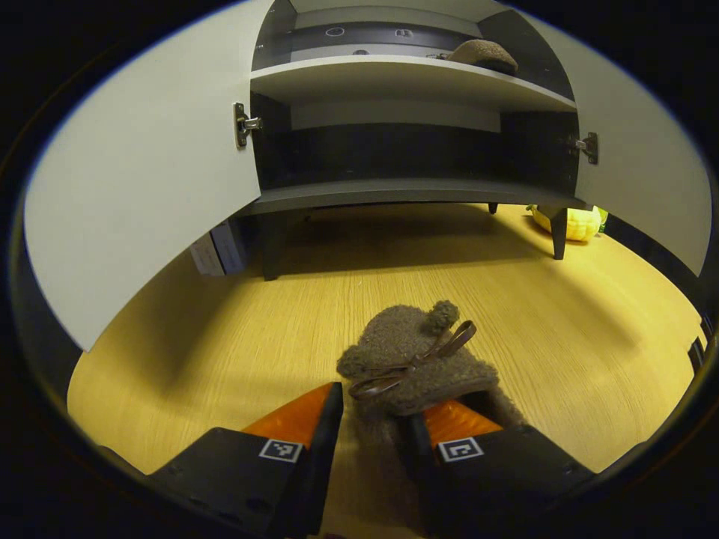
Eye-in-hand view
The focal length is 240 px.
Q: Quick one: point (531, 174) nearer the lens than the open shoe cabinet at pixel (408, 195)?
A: No.
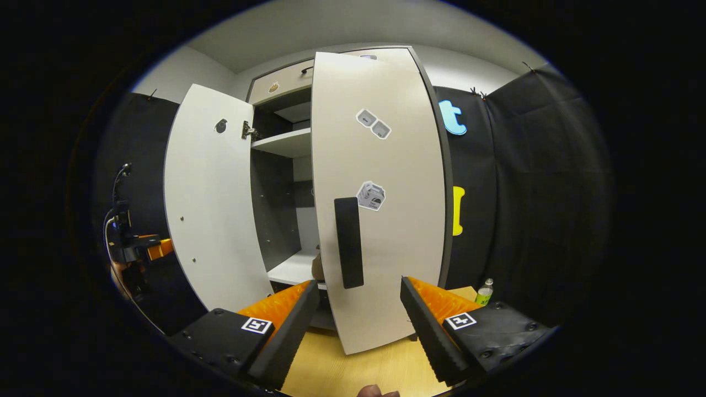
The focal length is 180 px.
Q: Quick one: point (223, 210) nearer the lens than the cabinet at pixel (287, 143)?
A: Yes.
